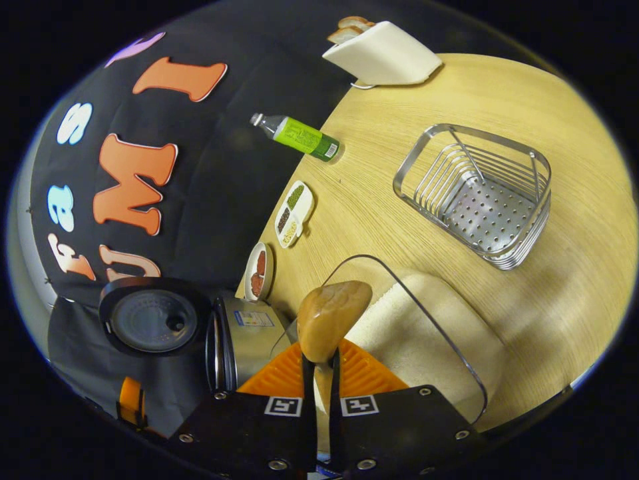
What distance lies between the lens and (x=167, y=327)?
0.327m

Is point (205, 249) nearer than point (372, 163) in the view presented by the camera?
No

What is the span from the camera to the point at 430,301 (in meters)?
0.163

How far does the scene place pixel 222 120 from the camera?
1.550 ft

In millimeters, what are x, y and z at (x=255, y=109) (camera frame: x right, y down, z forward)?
(-183, -426, 481)

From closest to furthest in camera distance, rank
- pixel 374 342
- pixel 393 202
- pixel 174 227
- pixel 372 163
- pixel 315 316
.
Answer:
1. pixel 315 316
2. pixel 374 342
3. pixel 393 202
4. pixel 372 163
5. pixel 174 227

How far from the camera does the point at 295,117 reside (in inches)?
21.06

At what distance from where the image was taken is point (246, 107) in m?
0.469

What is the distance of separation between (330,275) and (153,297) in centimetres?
33.4

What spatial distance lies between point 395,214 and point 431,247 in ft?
0.262

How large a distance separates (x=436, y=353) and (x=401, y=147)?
12.25 inches

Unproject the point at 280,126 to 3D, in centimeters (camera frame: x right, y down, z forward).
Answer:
(-7.4, -24.6, 34.8)

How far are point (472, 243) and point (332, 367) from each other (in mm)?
173

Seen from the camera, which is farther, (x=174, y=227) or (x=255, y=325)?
(x=174, y=227)

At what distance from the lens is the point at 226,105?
445 mm

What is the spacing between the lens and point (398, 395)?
0.199 ft

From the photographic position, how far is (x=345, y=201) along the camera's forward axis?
1.238ft

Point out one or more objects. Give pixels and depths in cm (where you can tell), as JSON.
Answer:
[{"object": "white rice", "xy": [417, 339], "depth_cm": 15.6}, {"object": "wooden spoon", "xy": [331, 317], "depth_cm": 9.4}, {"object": "wire chopstick holder", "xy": [478, 193]}, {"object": "rice cooker", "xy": [238, 333], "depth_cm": 26.5}]
